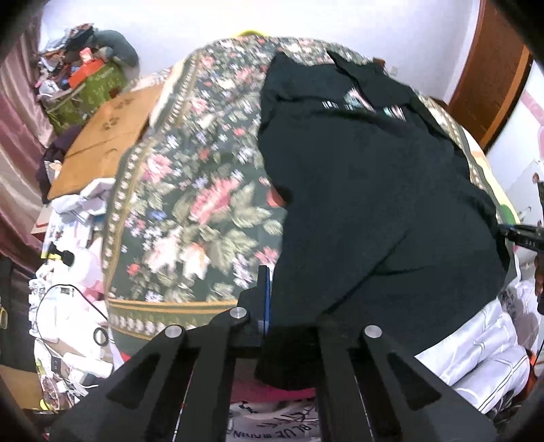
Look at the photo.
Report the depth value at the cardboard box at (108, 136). Looking through the camera, the cardboard box at (108, 136) is about 43.1 centimeters away.
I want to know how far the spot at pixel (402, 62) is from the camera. From the viewpoint of this photo, the spot at pixel (402, 62) is 121.1 centimeters away.
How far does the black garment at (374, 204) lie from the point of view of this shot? The camera sees the black garment at (374, 204) at a depth of 15.9 centimeters.
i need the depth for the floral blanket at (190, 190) Measured from the camera, the floral blanket at (190, 190) is 25.7 centimeters away.
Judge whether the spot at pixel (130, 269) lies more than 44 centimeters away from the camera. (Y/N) N
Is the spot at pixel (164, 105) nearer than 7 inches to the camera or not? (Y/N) N
